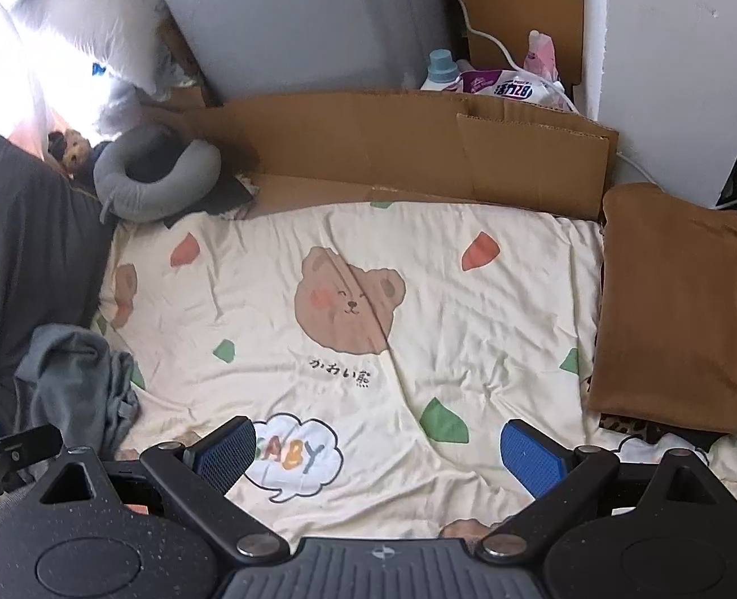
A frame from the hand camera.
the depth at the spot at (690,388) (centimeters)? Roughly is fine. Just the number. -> 39
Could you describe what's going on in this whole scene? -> A black gripper with blue pads hovers over a cream sheet printed with a cartoon bear, green and reddish shapes, and a speech bubble. Around it are a folded brown cloth on the right, a crumpled grey cloth and a grey neck pillow on the left, and a cardboard barrier along the back. Behind the cardboard are a bottle with a light blue cap and some packaging.
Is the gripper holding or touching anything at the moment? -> Nothing, its jaws are open and empty.
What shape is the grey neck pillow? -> It is curved like a letter U.
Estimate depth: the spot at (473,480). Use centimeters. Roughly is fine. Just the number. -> 49
